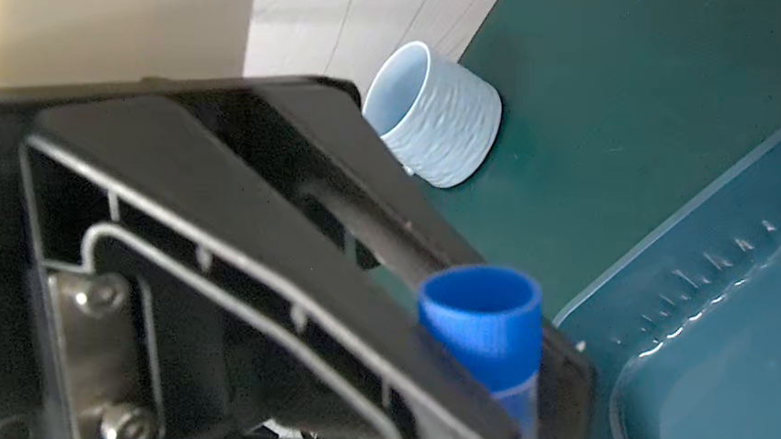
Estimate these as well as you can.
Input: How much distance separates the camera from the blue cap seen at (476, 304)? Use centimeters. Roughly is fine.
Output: 8 cm
